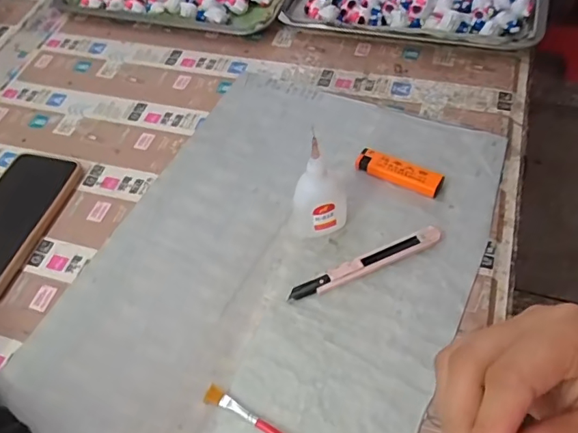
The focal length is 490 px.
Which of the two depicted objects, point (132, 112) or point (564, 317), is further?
point (132, 112)

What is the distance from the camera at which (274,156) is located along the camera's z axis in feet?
1.632

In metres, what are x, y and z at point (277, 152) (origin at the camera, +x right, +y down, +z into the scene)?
(-0.012, -0.064, 0.499)

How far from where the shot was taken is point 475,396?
0.192m

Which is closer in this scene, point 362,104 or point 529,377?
point 529,377

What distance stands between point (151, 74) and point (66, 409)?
0.387 m

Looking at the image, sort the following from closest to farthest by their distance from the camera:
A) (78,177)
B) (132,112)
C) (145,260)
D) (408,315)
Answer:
(408,315) < (145,260) < (78,177) < (132,112)

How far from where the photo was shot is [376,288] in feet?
1.304

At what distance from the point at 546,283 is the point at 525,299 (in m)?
0.063

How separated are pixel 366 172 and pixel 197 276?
184mm

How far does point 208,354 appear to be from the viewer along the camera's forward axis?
0.379 metres

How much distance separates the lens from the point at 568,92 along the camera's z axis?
1446 mm

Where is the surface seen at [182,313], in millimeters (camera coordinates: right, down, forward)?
(-87, 80, 401)

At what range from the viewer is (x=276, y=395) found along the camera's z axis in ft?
1.161

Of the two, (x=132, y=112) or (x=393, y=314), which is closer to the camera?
(x=393, y=314)

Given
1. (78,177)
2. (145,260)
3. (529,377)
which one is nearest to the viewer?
(529,377)

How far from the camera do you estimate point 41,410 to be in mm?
359

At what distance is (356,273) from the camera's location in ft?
1.313

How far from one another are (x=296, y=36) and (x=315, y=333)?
38.2 cm

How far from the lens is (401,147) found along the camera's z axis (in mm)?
485

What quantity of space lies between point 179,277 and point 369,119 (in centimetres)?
24.9

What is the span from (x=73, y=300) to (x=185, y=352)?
0.115m

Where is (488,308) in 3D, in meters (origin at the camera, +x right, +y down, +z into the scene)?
(0.154, 0.071, 0.378)
